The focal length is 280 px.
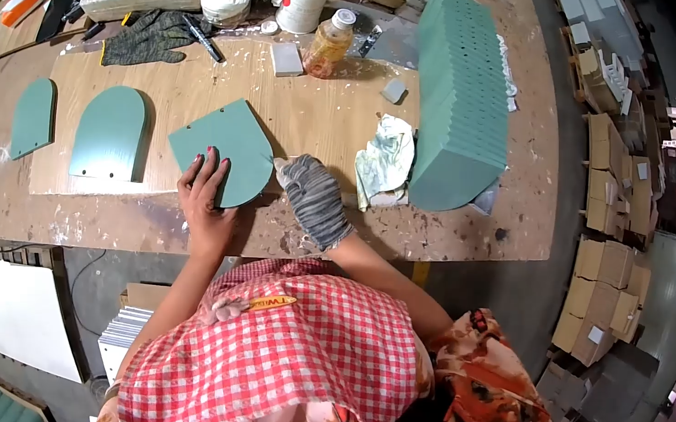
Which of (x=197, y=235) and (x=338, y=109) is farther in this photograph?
(x=338, y=109)

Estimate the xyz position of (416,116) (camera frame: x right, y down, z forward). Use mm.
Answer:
(169, -199, 553)

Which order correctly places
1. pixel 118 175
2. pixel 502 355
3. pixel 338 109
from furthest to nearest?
pixel 338 109 → pixel 118 175 → pixel 502 355

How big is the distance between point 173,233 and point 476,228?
659mm

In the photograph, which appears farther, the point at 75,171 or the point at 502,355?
the point at 75,171

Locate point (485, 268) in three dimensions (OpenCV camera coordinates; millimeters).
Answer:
(1074, 383, 1800)

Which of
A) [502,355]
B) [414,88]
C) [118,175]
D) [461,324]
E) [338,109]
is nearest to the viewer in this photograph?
[502,355]

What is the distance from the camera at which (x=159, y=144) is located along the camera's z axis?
0.404 m

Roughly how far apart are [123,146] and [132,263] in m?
1.026

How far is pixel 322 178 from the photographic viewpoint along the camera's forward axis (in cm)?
37.6

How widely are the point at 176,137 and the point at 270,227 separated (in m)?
0.225

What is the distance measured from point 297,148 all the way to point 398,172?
17.9 cm

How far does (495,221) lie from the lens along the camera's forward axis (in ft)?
2.169

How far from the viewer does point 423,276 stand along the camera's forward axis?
1.667 metres

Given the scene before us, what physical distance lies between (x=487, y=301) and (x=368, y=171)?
6.419ft

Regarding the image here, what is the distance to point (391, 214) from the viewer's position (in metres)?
0.540

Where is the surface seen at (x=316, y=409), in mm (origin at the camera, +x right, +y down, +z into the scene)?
(-10, 135, 157)

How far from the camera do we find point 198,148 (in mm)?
402

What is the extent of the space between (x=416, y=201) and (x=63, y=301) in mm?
1789

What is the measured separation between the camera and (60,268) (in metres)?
0.936

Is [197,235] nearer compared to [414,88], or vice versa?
[197,235]

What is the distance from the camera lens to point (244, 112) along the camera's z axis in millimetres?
429

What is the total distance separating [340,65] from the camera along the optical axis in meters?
0.502
